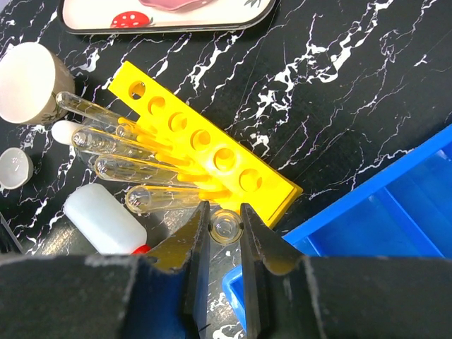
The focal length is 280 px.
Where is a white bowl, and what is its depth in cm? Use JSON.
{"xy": [16, 165], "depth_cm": 43.4}
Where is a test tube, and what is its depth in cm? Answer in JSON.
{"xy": [110, 167], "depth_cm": 18.5}
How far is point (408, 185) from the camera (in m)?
0.291
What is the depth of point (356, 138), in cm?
31.5
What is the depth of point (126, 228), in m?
0.339
